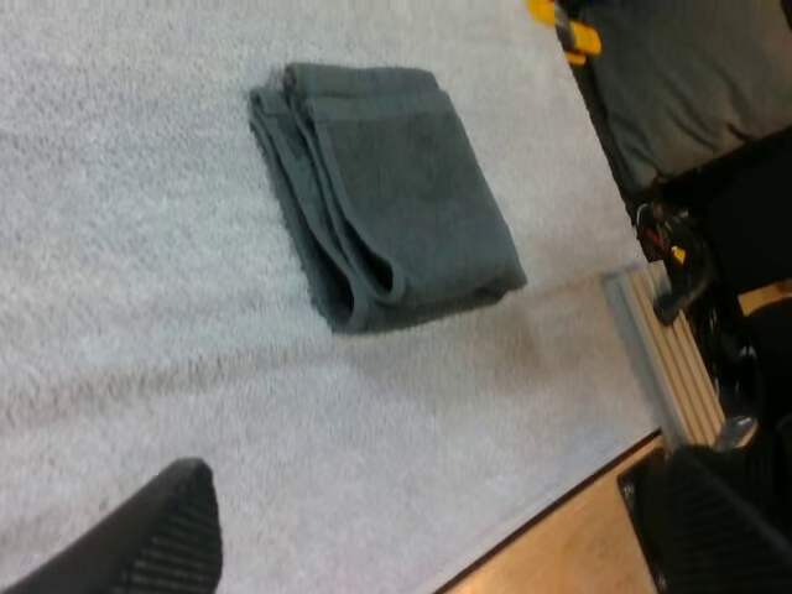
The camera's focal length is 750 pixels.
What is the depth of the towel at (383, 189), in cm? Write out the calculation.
Actual span ≈ 15.1 cm
Edge pixels: (339, 67), (430, 318)
Span in pixels = √((430 − 339)² + (318 − 67)²) = 267 px
Depth = focal length × actual span ÷ span in pixels = 750 × 15.1 ÷ 267 = 42.4 cm
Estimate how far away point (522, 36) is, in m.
0.622
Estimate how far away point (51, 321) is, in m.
0.285
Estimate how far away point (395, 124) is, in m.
0.442
